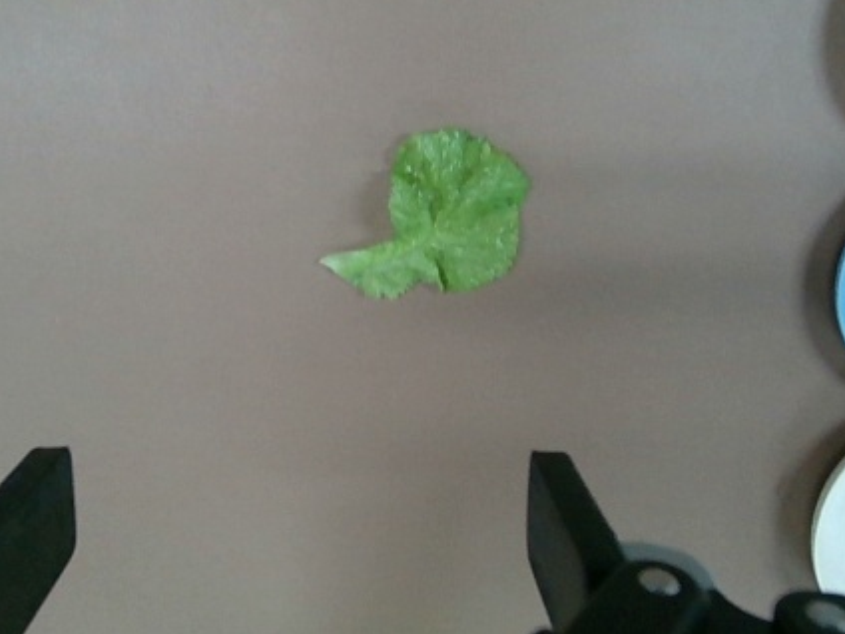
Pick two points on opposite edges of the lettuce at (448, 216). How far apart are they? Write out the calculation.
Actual size ≈ 14.4 cm
Edges: (393, 297), (497, 146)
Apparent size = √((497 − 393)² + (297 − 146)²) = 183 px
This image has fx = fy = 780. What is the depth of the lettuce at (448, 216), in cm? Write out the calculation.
Depth = focal length × actual size / apparent size = 780 × 14.4 / 183 = 61.4 cm
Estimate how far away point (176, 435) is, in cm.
63.5
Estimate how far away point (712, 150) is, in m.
0.61
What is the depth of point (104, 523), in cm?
64.4
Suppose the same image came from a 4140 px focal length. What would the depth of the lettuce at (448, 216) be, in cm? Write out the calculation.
Depth = focal length × actual size / apparent size = 4140 × 14.4 / 183 = 325.8 cm
